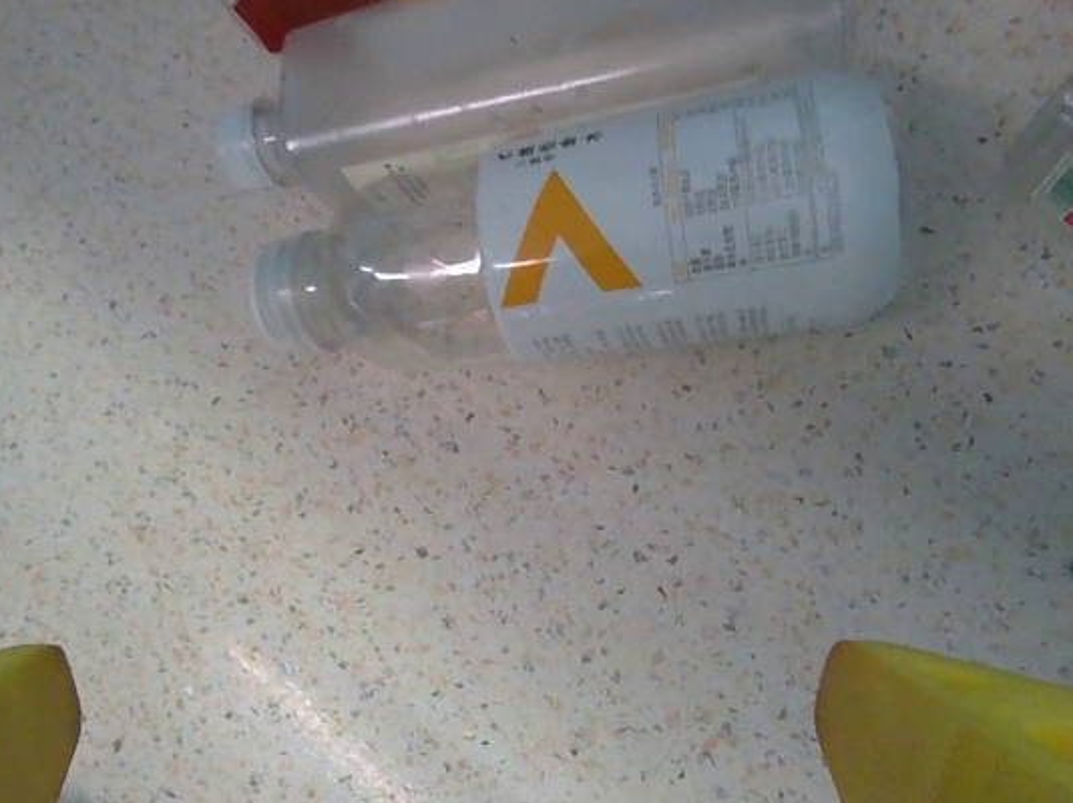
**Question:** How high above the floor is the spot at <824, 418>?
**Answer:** 0.0 cm

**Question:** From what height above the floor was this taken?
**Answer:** 25.2 cm

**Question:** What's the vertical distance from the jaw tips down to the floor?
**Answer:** 15.9 cm

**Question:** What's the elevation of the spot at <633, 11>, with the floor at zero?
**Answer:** 5.5 cm

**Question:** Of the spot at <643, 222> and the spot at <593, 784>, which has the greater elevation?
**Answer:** the spot at <643, 222>

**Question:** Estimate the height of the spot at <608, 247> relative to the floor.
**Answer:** 6.4 cm

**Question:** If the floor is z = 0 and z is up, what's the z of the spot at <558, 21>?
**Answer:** 5.6 cm

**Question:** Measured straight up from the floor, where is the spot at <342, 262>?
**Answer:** 5.6 cm

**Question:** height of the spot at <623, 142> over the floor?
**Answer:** 6.7 cm

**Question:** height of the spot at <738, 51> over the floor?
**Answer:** 5.2 cm

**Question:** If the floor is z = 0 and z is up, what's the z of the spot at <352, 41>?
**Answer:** 5.6 cm

